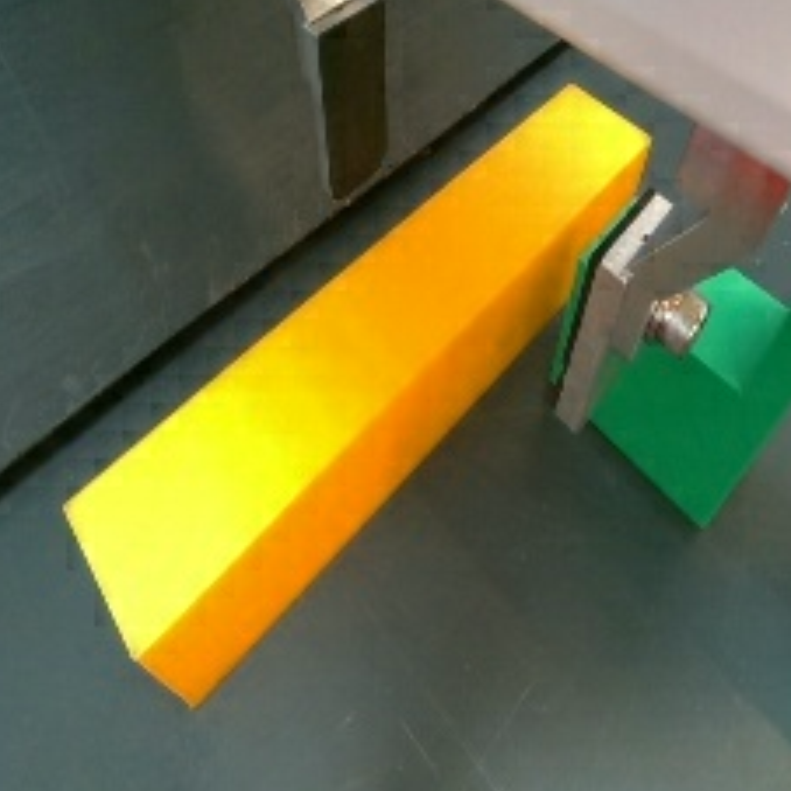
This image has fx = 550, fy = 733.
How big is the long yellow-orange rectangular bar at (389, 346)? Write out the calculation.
Real size ≈ 19.4 cm
Edges: (117, 619), (617, 119)
Apparent size = sqrt((617 - 117)^2 + (619 - 119)^2) = 707 px
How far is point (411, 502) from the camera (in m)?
0.171
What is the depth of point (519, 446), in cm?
18.0
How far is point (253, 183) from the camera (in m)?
0.201
